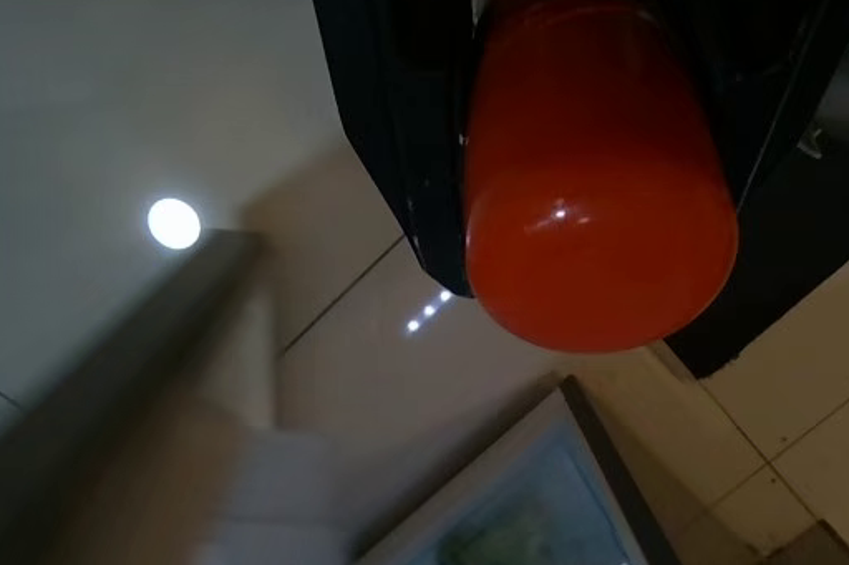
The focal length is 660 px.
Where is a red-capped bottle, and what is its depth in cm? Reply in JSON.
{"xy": [597, 196], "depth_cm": 5.7}
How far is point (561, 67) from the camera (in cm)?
6.2
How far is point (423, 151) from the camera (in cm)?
7.0
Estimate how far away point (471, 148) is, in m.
0.07
